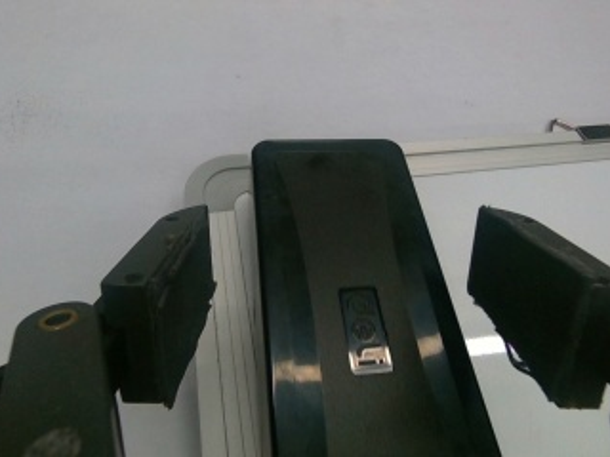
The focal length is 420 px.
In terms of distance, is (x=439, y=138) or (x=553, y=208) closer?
(x=553, y=208)

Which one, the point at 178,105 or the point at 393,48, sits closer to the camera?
the point at 178,105

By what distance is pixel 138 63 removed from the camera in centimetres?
20.4

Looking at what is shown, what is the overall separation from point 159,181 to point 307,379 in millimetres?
114

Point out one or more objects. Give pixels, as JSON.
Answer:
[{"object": "black whiteboard eraser", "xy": [353, 315]}]

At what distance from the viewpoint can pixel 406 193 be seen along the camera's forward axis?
0.11 m

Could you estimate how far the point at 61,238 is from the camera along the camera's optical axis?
0.480ft

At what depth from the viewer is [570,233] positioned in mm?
162

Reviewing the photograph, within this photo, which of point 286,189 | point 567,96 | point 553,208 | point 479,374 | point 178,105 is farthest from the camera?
point 567,96

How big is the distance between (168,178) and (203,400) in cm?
9.0

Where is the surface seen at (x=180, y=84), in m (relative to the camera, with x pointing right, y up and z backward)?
(-0.060, 0.069, -0.198)

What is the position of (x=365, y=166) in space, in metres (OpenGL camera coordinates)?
(0.017, 0.017, -0.115)

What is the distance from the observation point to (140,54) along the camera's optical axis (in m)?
0.21

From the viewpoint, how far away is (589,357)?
0.07m

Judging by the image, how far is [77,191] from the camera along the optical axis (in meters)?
0.16

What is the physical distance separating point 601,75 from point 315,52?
0.17 metres

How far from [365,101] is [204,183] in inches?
3.83

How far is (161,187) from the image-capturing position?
164 mm
